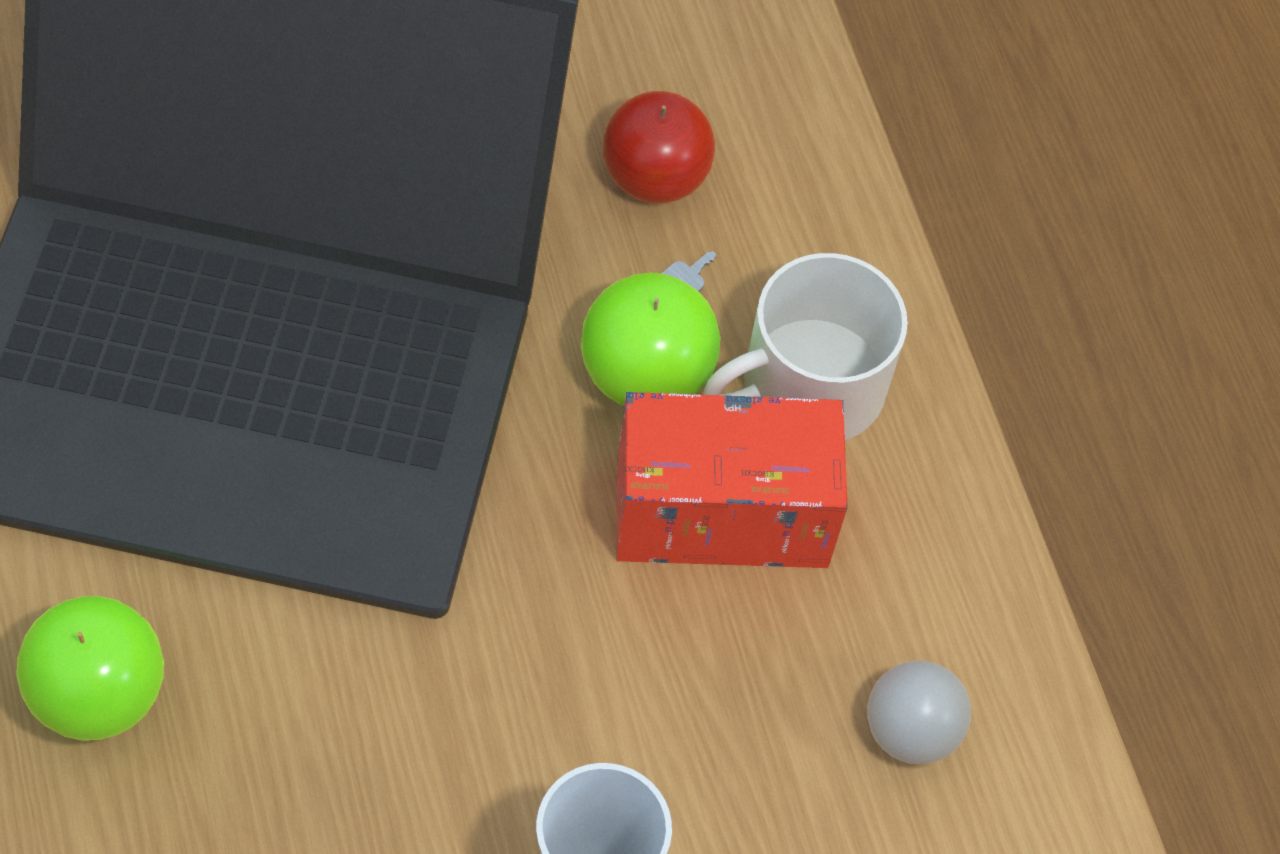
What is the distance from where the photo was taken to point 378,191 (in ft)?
4.865

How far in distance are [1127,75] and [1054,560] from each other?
0.610m

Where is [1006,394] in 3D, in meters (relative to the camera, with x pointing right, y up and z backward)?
(0.375, 0.033, -2.571)

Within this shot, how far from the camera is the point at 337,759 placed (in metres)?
1.374

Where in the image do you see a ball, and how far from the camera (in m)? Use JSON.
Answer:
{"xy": [919, 712], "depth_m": 1.352}

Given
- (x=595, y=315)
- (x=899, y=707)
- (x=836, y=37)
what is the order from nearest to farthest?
(x=899, y=707) → (x=595, y=315) → (x=836, y=37)

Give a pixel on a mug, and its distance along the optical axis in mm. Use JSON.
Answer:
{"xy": [823, 338], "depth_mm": 1519}

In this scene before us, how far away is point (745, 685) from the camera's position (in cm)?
141.2

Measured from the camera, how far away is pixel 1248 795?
238.0 cm

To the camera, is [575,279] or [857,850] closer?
[857,850]

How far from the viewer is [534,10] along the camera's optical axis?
1.412 meters

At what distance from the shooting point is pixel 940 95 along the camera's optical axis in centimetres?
274.5

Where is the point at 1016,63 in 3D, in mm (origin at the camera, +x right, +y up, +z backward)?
(415, 401, -2773)

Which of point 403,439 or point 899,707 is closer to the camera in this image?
point 899,707

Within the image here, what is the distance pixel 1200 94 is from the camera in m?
2.770

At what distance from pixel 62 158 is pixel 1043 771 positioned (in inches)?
26.67

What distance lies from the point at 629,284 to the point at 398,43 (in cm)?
19.0

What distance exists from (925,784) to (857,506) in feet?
0.570

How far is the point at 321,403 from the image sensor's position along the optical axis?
4.805 ft
